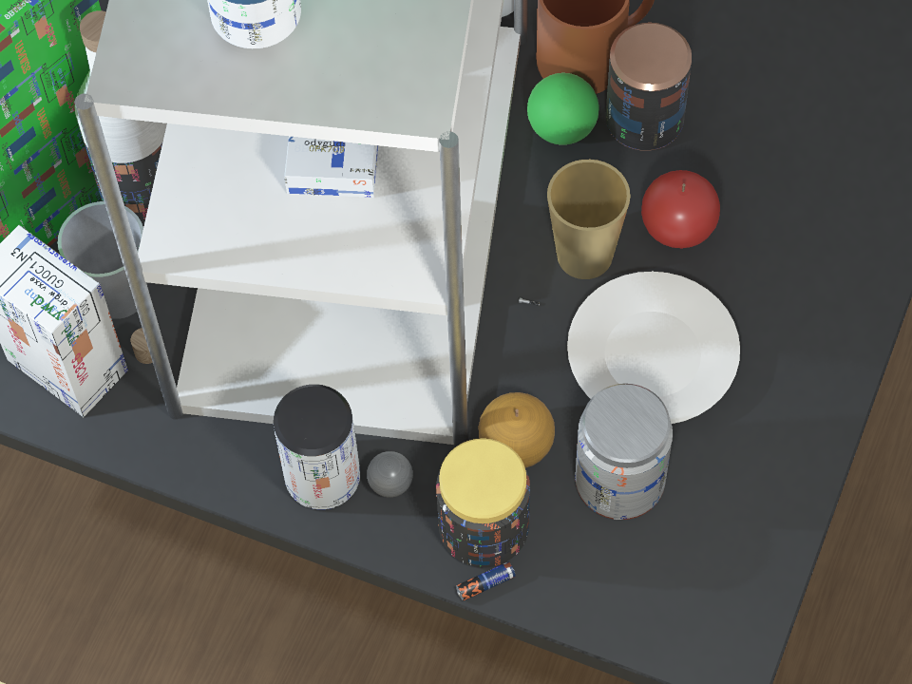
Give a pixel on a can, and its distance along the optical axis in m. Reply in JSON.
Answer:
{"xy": [648, 85], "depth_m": 2.085}

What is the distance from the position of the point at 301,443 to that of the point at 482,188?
355 millimetres

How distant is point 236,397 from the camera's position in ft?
6.74

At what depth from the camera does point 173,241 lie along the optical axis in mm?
1846

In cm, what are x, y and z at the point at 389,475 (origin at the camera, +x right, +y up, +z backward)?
(-5.7, -11.4, -199.4)

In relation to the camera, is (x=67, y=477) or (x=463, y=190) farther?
(x=67, y=477)

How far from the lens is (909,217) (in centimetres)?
214.4

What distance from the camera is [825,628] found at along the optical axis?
2896 millimetres

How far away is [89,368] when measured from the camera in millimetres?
2018

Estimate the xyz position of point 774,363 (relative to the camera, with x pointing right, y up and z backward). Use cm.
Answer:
(28.5, -1.9, -207.8)

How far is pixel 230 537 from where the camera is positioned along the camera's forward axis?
2.97 metres

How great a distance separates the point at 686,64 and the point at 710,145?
4.53 inches

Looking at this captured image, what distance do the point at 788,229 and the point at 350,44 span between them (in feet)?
2.11

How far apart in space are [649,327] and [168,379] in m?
0.43

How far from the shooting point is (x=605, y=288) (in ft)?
6.88

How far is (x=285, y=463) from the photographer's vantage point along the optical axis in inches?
77.09

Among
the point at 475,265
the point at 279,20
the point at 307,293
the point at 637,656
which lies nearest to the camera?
the point at 279,20

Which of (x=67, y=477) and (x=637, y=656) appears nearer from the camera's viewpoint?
(x=637, y=656)
